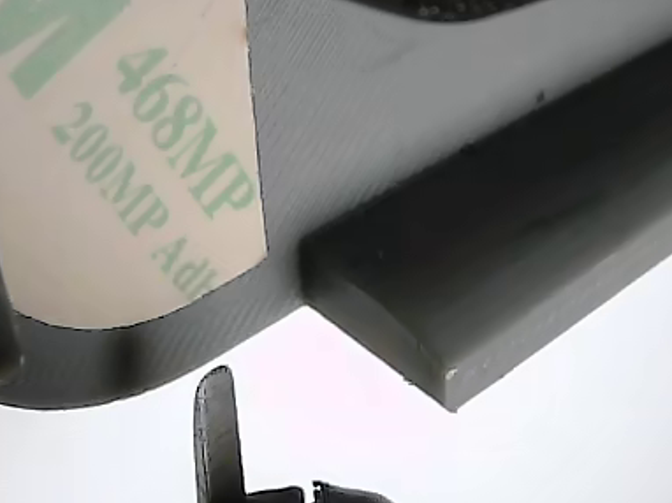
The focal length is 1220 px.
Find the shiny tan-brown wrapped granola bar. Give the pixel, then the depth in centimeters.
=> no shiny tan-brown wrapped granola bar visible
